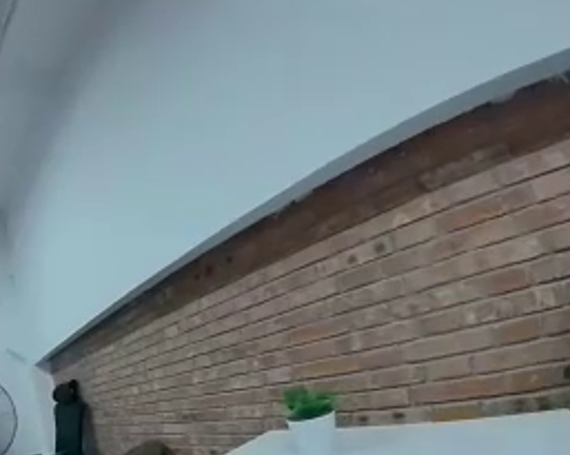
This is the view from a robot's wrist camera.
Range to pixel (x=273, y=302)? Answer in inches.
I'd say 45.3 inches.
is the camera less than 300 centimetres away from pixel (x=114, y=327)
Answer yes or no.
Yes
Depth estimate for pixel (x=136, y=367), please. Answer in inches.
Looks like 62.3 inches.
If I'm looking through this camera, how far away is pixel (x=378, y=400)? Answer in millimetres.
Roughly 898 millimetres.
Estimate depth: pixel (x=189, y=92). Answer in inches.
Looks like 51.1 inches.
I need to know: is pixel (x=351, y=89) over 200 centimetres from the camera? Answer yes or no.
No
